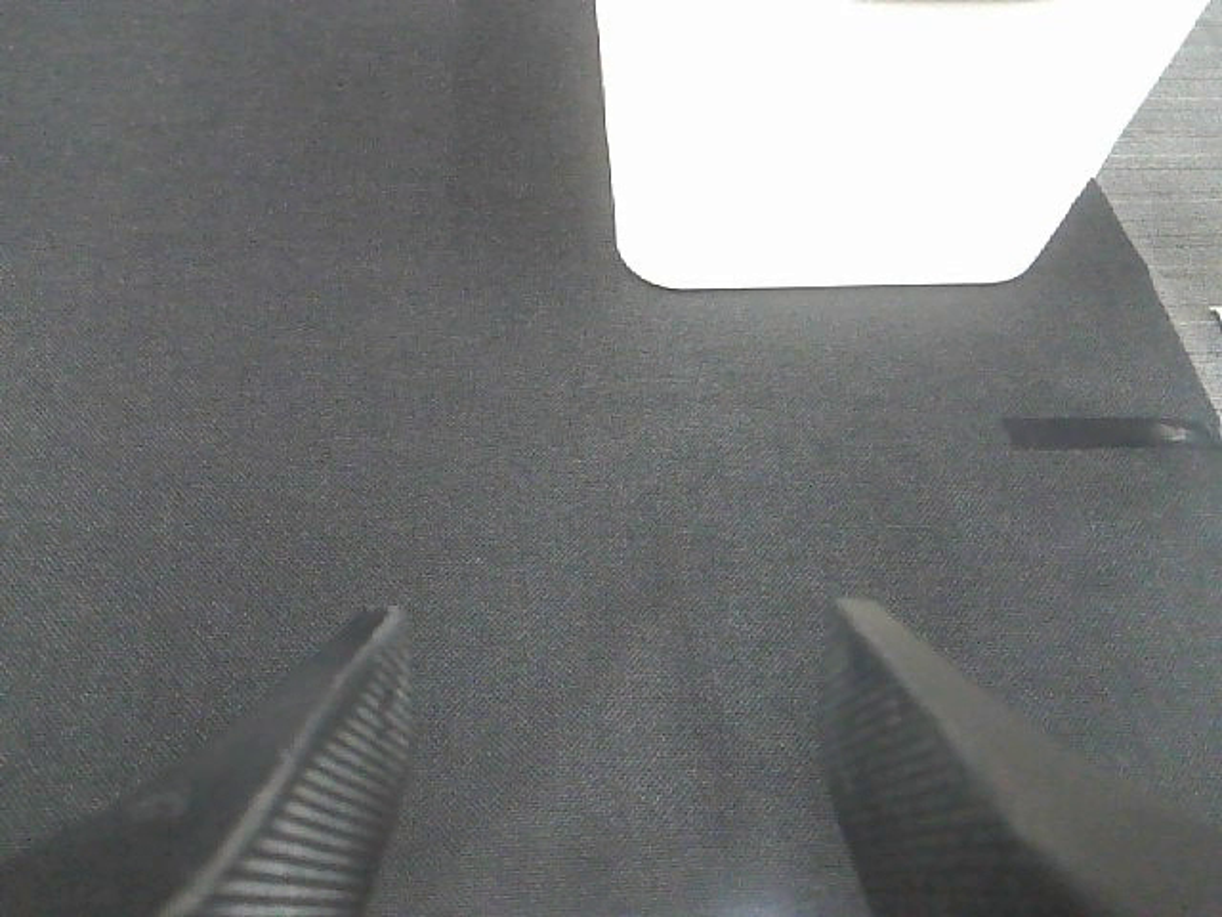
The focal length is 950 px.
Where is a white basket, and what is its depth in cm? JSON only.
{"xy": [879, 134], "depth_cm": 38.2}
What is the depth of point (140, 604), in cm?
37.0
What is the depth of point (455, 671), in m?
0.359
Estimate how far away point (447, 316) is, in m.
0.463
